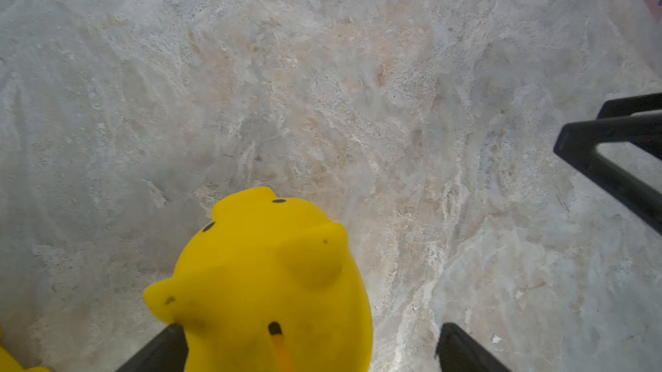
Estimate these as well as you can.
(1) Quick check: fingertips to the piggy bank located at (263, 293), along the approach axis, how far (mm)?
Solution: Around 9 millimetres
(2) Please report the up or down distance, in the wrist camera image, between the gripper's pointing line and the piggy bank located at (263, 293). Give it in mm.
Solution: 9 millimetres up
(3) Left or right: where is the piggy bank located at (263, 293) relative to the jaws?
Solution: Left
